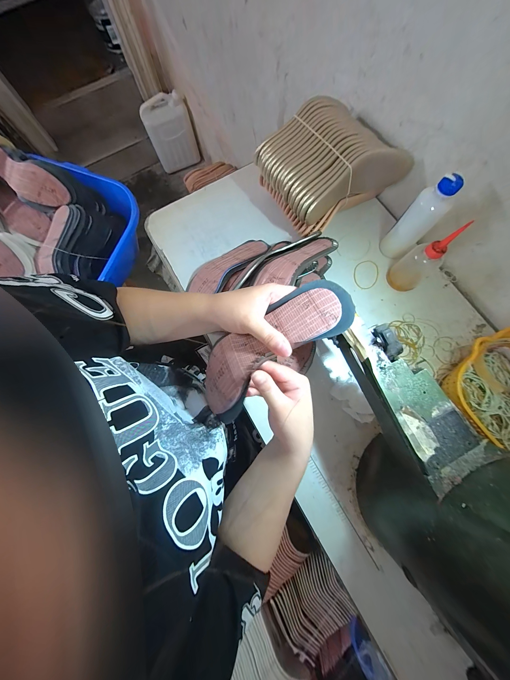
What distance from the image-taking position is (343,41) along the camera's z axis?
42.5cm

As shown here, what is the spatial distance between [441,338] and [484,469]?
28.9cm

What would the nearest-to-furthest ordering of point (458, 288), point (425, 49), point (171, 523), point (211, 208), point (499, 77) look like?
point (171, 523) → point (499, 77) → point (425, 49) → point (458, 288) → point (211, 208)

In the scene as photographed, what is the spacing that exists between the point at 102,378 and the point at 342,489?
1.427 ft

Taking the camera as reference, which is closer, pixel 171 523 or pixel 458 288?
pixel 171 523

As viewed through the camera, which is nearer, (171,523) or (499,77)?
(171,523)

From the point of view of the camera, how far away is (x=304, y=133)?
0.428 metres

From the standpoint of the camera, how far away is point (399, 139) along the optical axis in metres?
0.437

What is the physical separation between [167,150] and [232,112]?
67.6 cm

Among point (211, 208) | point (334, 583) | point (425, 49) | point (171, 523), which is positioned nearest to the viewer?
point (171, 523)

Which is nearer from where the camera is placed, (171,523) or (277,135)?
(171,523)

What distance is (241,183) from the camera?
58.3cm

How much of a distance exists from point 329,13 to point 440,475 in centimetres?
78.7

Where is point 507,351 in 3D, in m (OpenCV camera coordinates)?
(0.441, 0.020, 0.396)

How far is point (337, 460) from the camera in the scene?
16.72 inches

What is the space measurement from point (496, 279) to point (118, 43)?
2176 mm

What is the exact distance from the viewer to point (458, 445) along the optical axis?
25.8 cm

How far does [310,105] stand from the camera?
435mm

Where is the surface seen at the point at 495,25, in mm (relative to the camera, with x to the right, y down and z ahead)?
(298, -389, 281)

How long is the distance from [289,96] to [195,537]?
3.172 feet

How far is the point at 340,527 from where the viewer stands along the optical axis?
40.7 centimetres

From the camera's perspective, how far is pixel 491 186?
0.360 metres

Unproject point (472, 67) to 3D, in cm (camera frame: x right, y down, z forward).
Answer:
(30.1, -37.8, 31.5)
